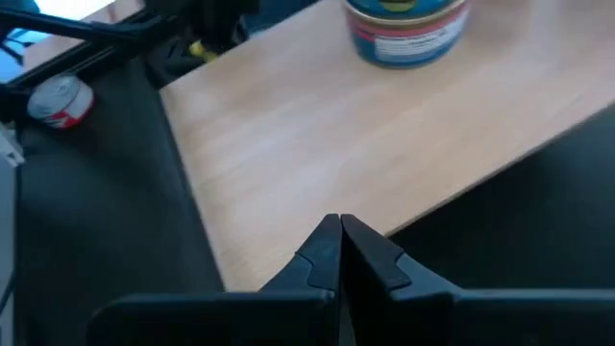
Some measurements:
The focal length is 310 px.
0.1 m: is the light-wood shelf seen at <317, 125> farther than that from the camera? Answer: yes
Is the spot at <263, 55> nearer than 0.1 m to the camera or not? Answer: no
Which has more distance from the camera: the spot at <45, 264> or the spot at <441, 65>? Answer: spot at <45, 264>
